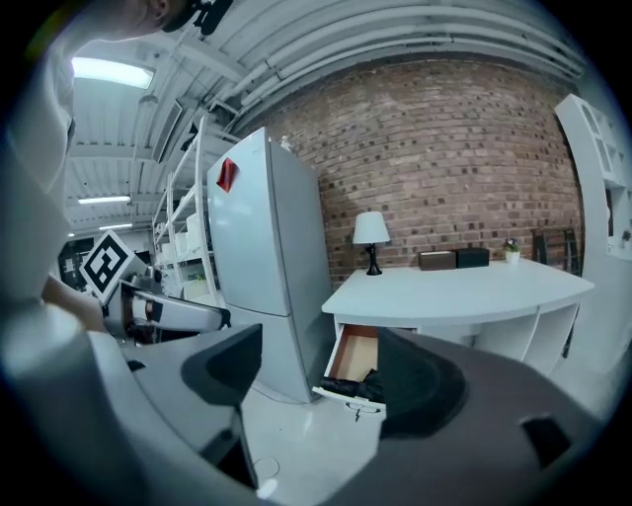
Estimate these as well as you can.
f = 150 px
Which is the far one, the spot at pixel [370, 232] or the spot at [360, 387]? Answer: The spot at pixel [370, 232]
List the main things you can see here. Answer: Fridge, desk, lamp, drawer, shelves, small plant, gripper
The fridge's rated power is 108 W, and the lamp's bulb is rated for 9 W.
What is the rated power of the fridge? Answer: The fridge's rated power is 108 W.
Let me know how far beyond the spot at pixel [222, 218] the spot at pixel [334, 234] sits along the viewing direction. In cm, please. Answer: 39.4 cm
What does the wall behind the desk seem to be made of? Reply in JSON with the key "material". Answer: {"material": "brick"}
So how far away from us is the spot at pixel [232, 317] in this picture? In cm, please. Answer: 80.5 cm
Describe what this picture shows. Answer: A wide-angle view past a gripper's jaws shows an indoor space with a tall fridge beside a white desk that has an open drawer.
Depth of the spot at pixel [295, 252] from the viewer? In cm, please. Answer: 70.2 cm
